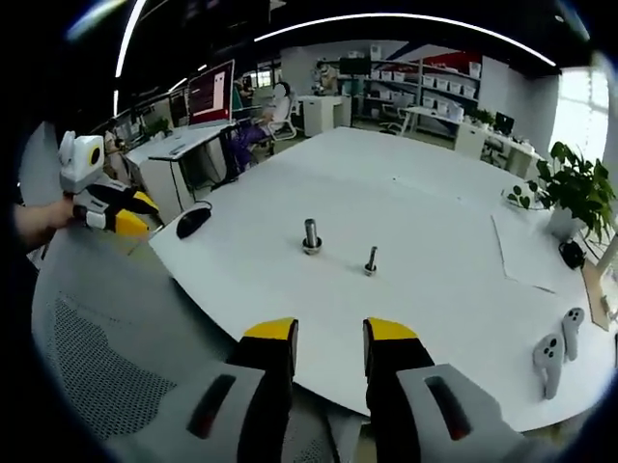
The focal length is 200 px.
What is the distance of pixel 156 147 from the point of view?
673mm

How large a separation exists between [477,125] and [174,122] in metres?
6.35

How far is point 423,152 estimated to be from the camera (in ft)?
2.69

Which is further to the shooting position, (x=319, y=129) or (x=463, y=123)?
(x=319, y=129)

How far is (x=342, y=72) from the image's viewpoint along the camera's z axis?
3.27m

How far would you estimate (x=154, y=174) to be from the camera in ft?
4.92

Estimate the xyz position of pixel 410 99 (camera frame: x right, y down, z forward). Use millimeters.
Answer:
(2274, -3357, 4062)

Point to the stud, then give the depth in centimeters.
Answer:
[312,235], 35.7 centimeters

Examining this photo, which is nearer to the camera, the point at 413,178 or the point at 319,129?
the point at 413,178

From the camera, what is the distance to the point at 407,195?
530 millimetres

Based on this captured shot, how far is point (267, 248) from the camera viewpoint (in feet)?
1.29

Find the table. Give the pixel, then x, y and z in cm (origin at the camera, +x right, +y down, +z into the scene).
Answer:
[425, 193], at (30.4, -11.1, 53.9)

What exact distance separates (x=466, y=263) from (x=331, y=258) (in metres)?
0.28

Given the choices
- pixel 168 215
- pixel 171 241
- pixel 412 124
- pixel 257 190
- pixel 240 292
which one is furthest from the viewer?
pixel 412 124

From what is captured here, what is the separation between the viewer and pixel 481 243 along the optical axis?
1.230 feet

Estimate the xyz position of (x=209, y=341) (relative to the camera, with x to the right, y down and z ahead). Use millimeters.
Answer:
(-175, 172, 247)

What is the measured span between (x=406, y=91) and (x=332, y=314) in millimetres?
5725

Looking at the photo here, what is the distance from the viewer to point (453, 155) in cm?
83.1

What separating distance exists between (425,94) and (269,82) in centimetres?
439.4
